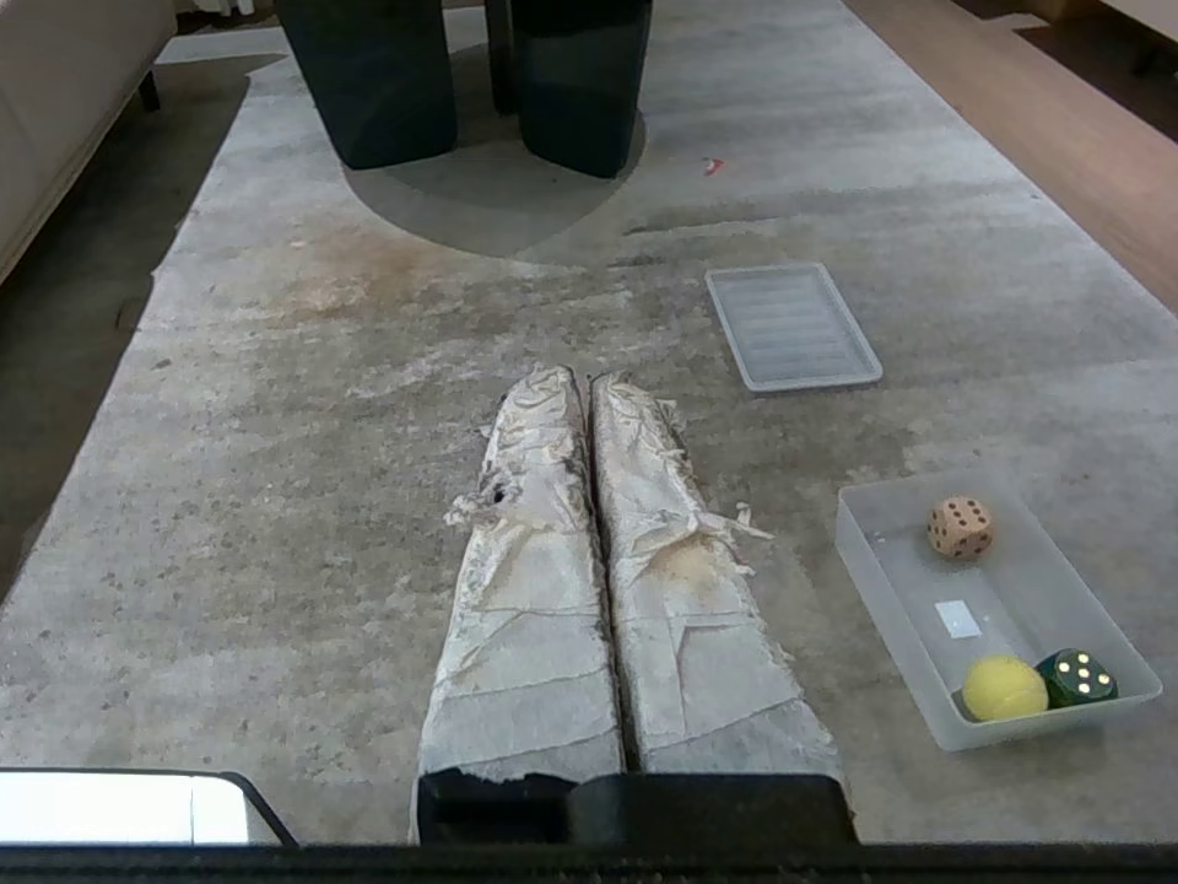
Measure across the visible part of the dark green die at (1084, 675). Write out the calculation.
True size ~ 5.5 cm
Endpoints: (1045, 682), (1109, 671)
Apparent size = sqrt((1109 - 1045)**2 + (682 - 671)**2) = 65 px
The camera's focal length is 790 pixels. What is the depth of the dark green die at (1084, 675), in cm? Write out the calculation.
Distance from the camera = focal length * true size / apparent size = 790 * 5.5 / 65 = 66.8 cm
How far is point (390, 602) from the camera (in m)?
0.868
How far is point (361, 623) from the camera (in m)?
0.854
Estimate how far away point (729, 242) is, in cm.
129.9
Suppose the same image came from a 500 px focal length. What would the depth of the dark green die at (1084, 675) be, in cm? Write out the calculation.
Distance from the camera = focal length * true size / apparent size = 500 * 5.5 / 65 = 42.3 cm
